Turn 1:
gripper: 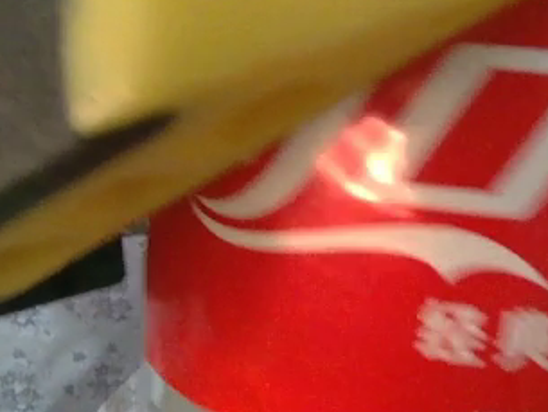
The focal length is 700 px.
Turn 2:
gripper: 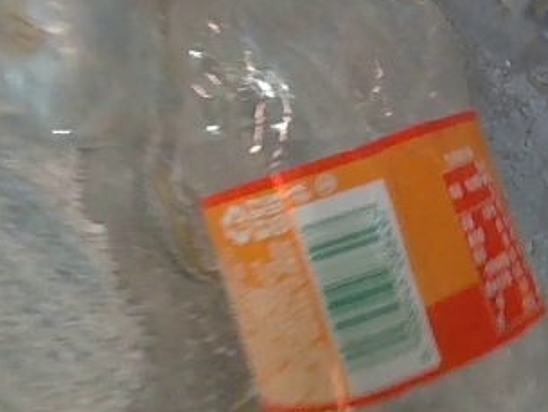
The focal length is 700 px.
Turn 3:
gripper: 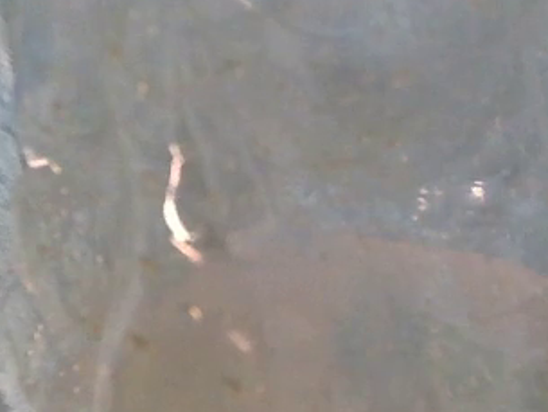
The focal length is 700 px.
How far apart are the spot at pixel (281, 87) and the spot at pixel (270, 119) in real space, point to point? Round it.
1 cm
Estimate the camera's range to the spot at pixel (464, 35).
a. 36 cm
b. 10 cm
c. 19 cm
c. 19 cm
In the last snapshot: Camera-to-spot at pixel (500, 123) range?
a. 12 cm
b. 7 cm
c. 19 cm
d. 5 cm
c. 19 cm
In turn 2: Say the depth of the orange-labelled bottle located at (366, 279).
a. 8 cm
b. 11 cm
b. 11 cm
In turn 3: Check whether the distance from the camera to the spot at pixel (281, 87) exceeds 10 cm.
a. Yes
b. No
a. Yes
